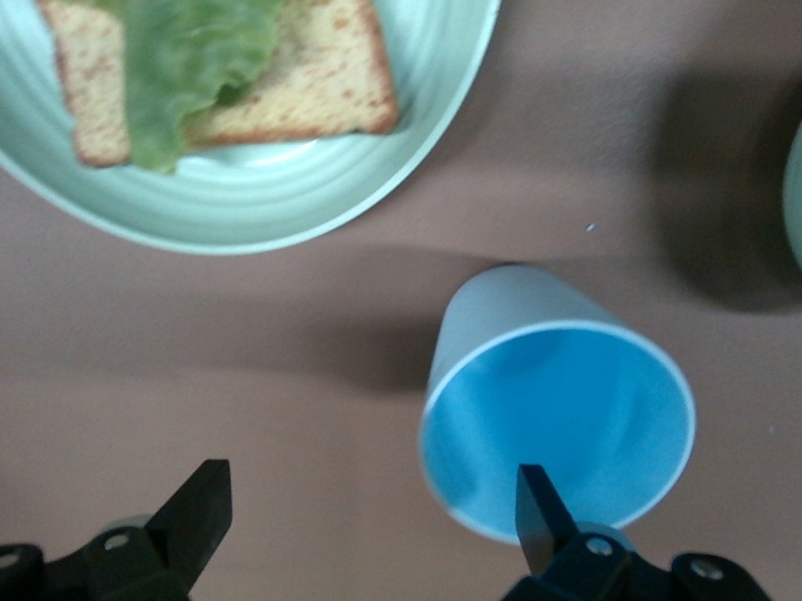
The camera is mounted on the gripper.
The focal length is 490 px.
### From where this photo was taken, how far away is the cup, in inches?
About 8.3 inches.

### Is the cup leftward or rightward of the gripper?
Right.

